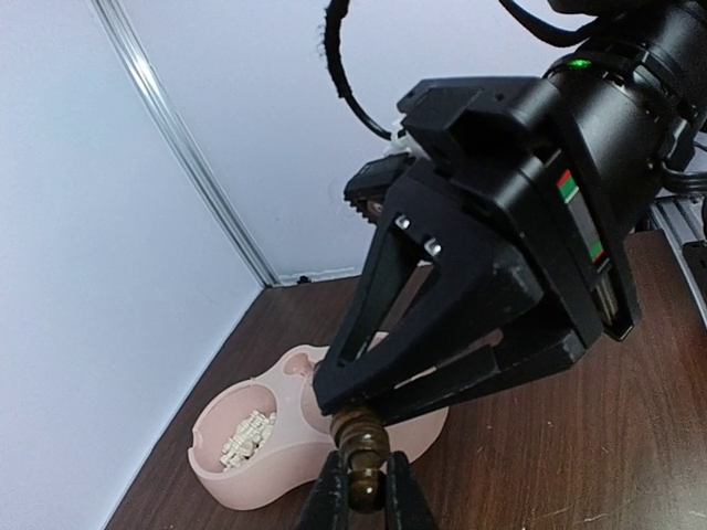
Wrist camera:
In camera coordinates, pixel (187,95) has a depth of 22.9 inches.
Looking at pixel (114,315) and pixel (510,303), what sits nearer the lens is pixel (510,303).
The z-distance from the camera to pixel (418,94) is 4.2 inches.
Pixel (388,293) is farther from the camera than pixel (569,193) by 2.0 inches.
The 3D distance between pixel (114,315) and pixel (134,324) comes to 1.5 inches.
